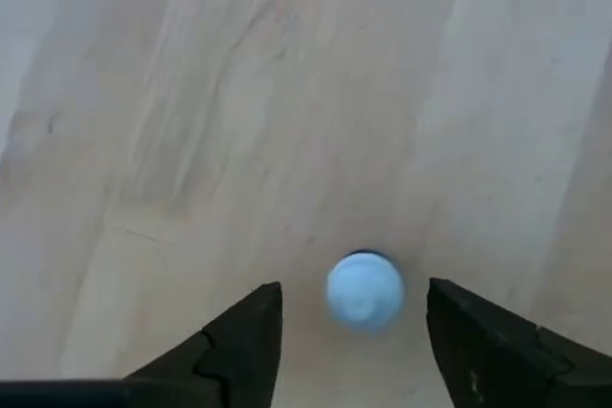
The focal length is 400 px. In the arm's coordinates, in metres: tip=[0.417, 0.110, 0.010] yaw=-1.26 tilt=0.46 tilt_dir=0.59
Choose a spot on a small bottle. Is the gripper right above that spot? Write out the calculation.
Small bottle: pixel (364, 295)
Where the gripper would land: (351, 290)
Offset right in the image ~ 0.004 m
Offset up in the image ~ -0.001 m
Image right, in the arm's axes = (cos(yaw), sin(yaw)) = (cos(-1.26), sin(-1.26)) = (0.306, -0.952)
Image up, in the arm's axes = (-sin(yaw), cos(yaw)) = (0.952, 0.306)
Move = offset right * image right + offset up * image up = 0.004 * (0.306, -0.952) + (-0.001) * (0.952, 0.306) = (0.000, -0.004) m
Goal = tip + move = (0.417, 0.110) + (0.000, -0.004) = (0.417, 0.106) m
Distance to move = sqrt(0.000**2 + (-0.004)**2) = 0.004 m
Lined up (within 0.02 m)? 0.004 < 0.02, so yes
